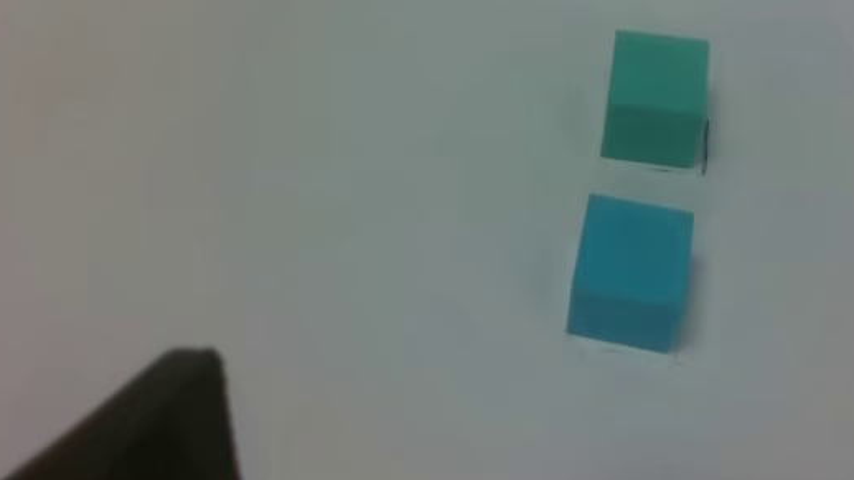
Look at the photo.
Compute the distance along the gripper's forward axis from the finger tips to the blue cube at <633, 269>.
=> Approx. 21.2cm.
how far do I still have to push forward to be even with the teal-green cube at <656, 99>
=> Approx. 28.1cm.
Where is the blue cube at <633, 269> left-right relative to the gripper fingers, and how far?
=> 4.7cm right.
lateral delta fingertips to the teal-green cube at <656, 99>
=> 6.5cm right.
